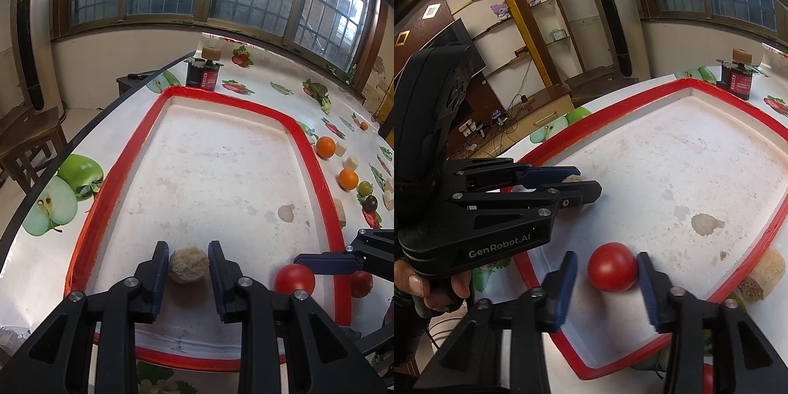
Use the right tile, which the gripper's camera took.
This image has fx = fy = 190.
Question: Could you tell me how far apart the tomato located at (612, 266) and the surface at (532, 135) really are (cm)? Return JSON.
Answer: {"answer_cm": 21.9}

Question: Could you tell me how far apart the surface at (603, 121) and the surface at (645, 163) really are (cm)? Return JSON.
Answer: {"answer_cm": 7.9}

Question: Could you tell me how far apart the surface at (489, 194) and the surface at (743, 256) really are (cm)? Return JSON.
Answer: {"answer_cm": 17.5}

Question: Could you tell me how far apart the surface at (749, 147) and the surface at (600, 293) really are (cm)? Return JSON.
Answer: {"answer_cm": 21.6}

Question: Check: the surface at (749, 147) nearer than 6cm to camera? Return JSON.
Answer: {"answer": false}

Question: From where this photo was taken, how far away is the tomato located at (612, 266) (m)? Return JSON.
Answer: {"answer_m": 0.102}

